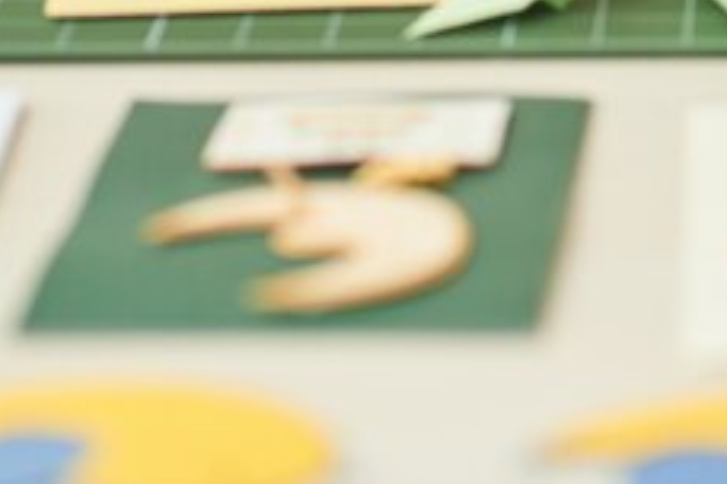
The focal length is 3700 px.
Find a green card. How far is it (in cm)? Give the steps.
Position in the image: (224, 265)
Edges: (52, 259), (562, 221)
Span in pixels = √((562 − 52)² + (259 − 221)²) = 511 px
Real span ≈ 13.6 cm
Depth = focal length × real span ÷ span in pixels = 3700 × 13.6 ÷ 511 = 98.5 cm
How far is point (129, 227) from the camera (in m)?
1.00
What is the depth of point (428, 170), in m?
1.02
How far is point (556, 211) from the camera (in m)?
1.00
